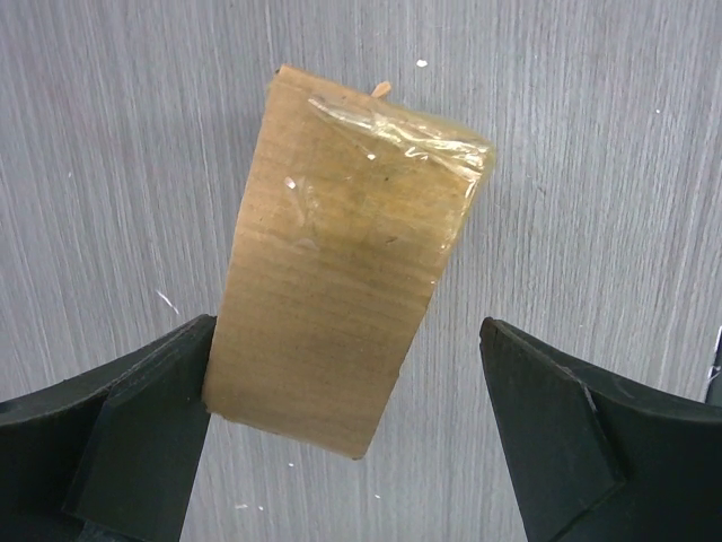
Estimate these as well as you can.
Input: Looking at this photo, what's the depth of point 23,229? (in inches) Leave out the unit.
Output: 12.9
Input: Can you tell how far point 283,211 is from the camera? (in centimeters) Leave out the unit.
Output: 11.0
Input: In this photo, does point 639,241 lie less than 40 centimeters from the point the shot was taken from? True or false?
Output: True.
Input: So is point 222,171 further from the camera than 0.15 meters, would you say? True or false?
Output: True.
